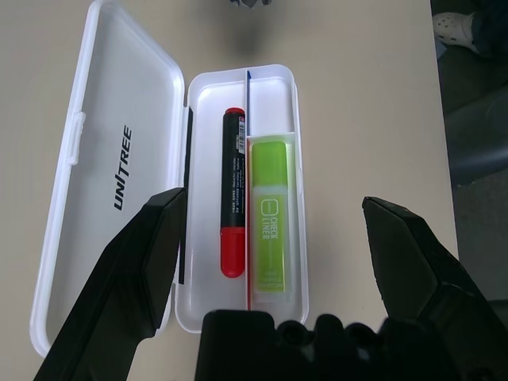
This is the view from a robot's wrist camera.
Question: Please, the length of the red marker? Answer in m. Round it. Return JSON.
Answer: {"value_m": 0.12}

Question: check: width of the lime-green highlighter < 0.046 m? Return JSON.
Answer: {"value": true}

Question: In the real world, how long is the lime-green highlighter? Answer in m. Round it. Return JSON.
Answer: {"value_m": 0.11}

